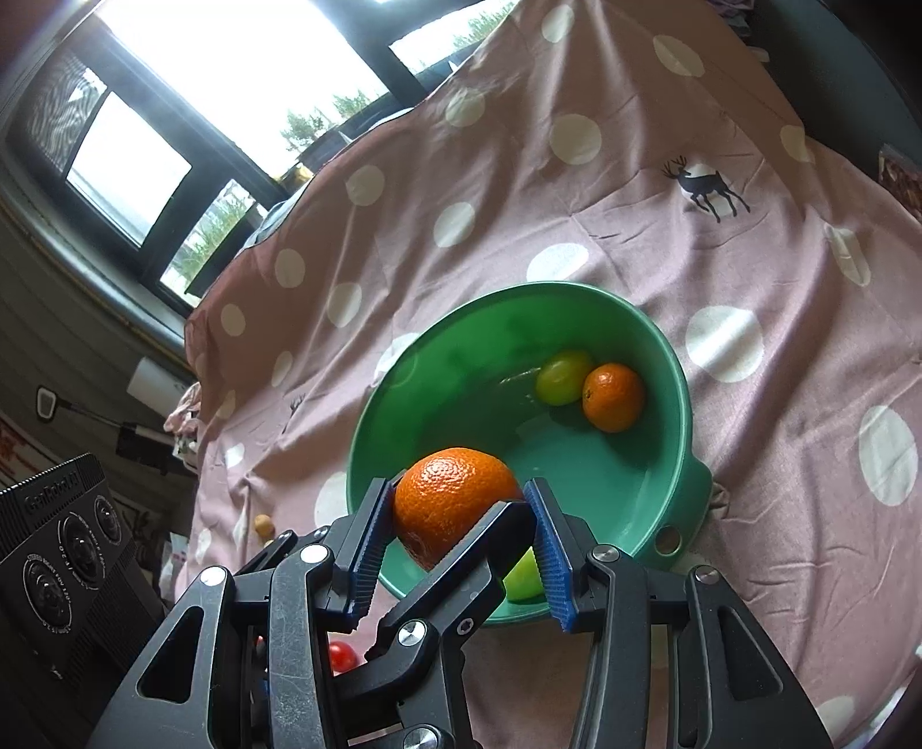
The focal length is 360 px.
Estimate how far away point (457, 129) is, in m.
0.399
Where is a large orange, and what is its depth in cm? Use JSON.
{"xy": [446, 492], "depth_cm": 10.2}
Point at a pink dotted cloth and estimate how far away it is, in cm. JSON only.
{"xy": [529, 170], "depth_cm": 37.2}
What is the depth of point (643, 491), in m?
0.182
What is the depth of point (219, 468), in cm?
54.8
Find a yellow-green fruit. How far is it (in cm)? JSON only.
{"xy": [558, 386], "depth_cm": 23.1}
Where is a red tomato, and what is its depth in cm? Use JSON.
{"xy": [344, 659], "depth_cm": 21.3}
